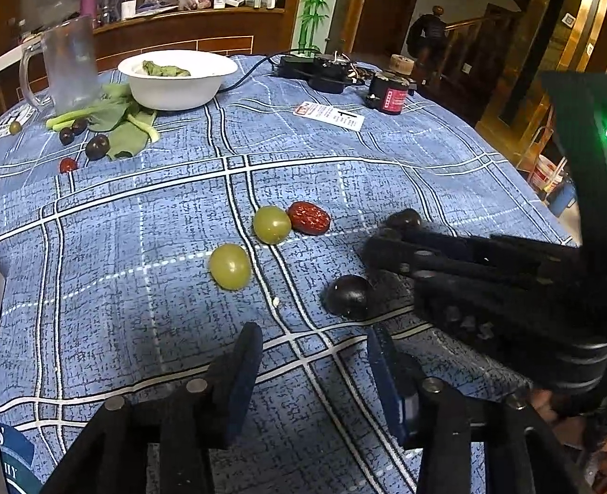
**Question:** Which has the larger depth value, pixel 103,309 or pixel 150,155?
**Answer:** pixel 150,155

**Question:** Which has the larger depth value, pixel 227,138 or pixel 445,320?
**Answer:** pixel 227,138

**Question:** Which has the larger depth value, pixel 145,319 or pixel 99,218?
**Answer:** pixel 99,218

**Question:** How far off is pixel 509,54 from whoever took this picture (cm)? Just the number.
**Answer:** 138.5

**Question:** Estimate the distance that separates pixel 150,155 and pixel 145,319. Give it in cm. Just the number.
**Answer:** 15.9

